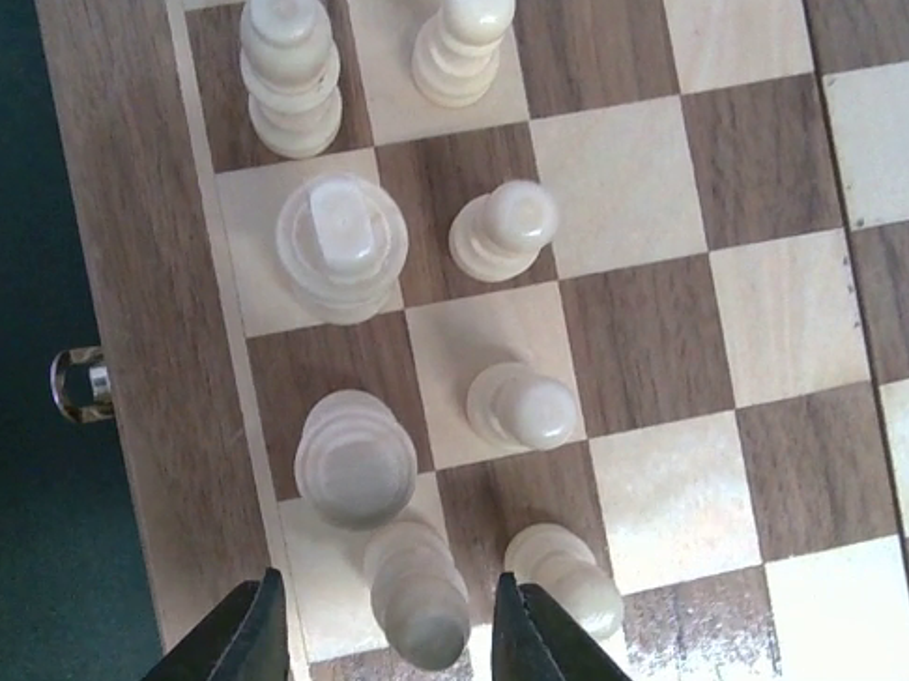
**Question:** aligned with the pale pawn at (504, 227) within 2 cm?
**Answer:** no

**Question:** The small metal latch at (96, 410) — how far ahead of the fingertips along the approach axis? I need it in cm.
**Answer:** 5.1 cm

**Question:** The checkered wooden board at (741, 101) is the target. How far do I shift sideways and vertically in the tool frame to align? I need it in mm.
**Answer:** right by 66 mm / up by 57 mm

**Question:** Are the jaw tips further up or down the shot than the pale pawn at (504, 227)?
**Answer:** down

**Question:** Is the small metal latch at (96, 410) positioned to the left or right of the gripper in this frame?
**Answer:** left

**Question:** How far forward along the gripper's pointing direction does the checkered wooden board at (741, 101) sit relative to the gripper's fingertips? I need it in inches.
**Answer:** 3.0 in

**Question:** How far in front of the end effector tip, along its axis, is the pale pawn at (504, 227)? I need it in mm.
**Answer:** 37 mm

